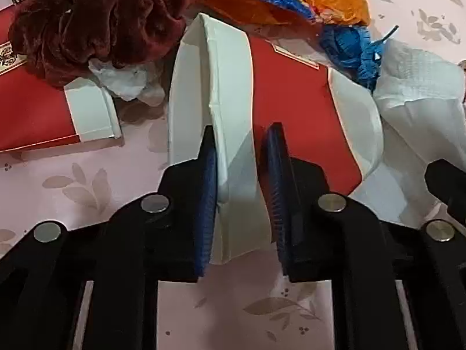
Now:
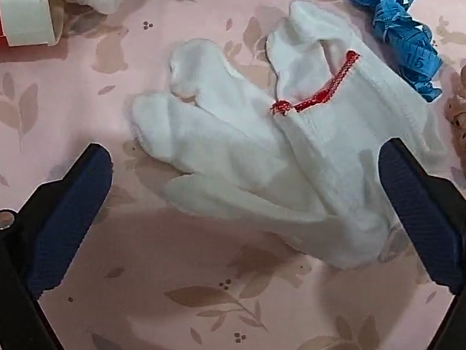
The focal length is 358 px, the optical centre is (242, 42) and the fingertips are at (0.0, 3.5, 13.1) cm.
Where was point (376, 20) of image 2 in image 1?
[360, 78]
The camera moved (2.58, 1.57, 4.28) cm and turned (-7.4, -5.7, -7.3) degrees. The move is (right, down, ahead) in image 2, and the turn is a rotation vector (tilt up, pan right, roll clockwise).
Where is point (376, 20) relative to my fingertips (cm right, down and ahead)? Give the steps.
Same point in image 1: (360, 78)
Lens distortion: too large to triangulate
Estimated depth ≈ 15.6 cm
Right of the camera ≈ 6.2 cm
Down from the camera ≈ -1.0 cm
From the fingertips = (right, down, depth) − fingertips = (6.2, -1.0, 15.6) − (0.0, 3.5, 13.1) = (6.2, -4.5, 2.5) cm
Is that point where the fingertips would close? no
